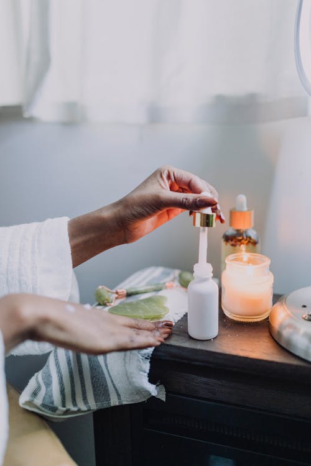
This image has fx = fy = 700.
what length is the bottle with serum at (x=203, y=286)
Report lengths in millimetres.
150mm
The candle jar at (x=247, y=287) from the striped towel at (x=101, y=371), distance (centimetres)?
17.9cm
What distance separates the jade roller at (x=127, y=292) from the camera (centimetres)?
86.7cm
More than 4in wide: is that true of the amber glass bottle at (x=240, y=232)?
no
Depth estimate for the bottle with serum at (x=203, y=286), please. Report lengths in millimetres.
718mm
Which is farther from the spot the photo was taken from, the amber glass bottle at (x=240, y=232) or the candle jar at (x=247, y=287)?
the amber glass bottle
